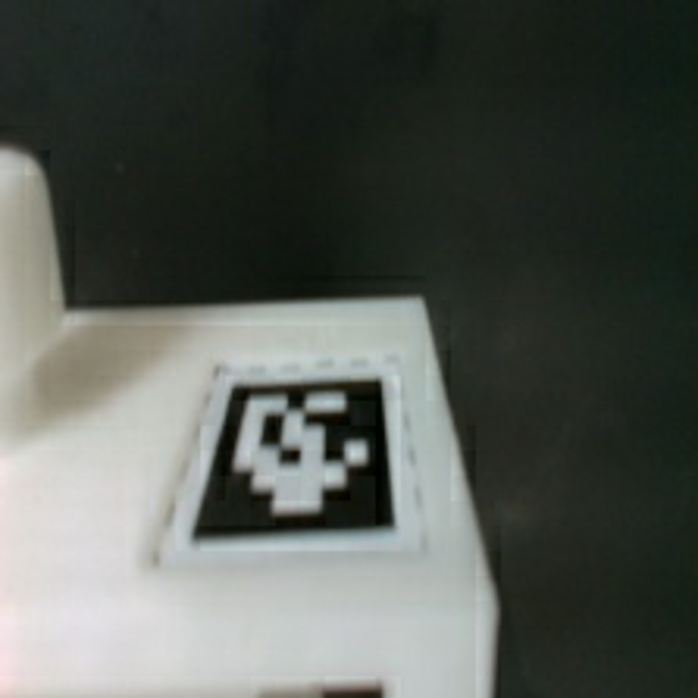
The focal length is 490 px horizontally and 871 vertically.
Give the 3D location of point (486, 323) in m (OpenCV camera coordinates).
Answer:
(0.038, -0.004, 0.135)

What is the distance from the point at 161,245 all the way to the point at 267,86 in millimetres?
37

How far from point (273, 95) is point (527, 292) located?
0.072m

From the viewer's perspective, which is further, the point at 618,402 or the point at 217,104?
the point at 618,402

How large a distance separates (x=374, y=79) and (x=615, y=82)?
59mm

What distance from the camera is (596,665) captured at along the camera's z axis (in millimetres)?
166

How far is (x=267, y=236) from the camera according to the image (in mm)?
128

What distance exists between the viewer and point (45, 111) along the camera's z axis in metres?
0.120

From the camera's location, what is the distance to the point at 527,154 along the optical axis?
123 millimetres

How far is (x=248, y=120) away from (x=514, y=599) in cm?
11.5

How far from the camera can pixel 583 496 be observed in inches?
5.88

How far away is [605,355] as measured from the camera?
0.452 feet

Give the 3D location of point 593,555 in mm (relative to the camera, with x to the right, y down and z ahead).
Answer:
(77, 36, 155)

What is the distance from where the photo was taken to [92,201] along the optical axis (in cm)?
12.5

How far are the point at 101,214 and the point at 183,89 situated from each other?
0.094 feet

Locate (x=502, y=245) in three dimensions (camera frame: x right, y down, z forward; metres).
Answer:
(0.040, -0.015, 0.129)

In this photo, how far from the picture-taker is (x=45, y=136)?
12.1 cm

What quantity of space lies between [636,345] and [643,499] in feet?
0.101

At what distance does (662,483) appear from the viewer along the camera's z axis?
0.149 m
